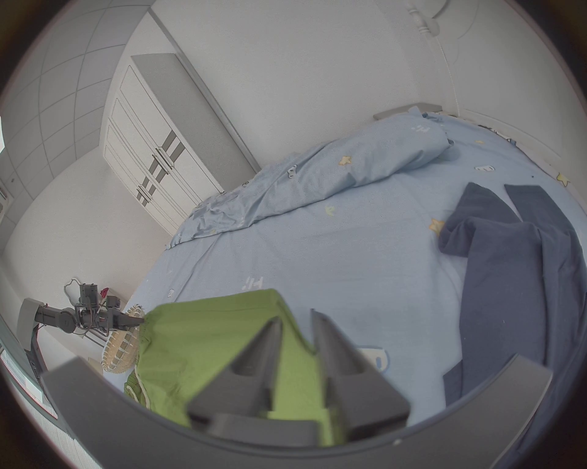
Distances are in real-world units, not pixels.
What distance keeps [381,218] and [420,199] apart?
8.5 cm

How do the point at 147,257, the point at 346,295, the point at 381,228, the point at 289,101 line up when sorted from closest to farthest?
1. the point at 346,295
2. the point at 381,228
3. the point at 289,101
4. the point at 147,257

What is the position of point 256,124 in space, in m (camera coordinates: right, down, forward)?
(-0.324, -0.986, 1.215)

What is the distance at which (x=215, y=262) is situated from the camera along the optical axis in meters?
0.441

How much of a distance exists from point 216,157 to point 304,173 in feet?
3.535

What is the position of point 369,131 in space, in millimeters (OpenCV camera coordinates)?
(230, -312, 395)

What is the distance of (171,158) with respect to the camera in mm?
1044

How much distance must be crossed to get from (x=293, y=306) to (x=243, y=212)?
393 mm

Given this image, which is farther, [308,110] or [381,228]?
[308,110]

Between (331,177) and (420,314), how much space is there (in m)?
0.338

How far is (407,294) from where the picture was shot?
0.152 metres

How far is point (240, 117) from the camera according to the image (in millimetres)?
1187

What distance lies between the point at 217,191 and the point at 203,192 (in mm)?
171

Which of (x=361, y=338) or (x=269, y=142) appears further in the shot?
(x=269, y=142)

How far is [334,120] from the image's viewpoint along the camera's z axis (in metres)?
1.056

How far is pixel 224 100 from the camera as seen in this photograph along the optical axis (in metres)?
1.085

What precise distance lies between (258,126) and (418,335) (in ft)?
5.251

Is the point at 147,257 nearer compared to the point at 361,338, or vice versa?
the point at 361,338

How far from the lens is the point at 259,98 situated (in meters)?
1.047

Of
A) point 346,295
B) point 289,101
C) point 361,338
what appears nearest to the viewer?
point 361,338

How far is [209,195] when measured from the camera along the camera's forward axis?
1.263 metres

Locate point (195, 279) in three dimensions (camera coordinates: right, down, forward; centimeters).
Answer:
(-29.8, 13.7, 42.7)

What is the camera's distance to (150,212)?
1.723 metres
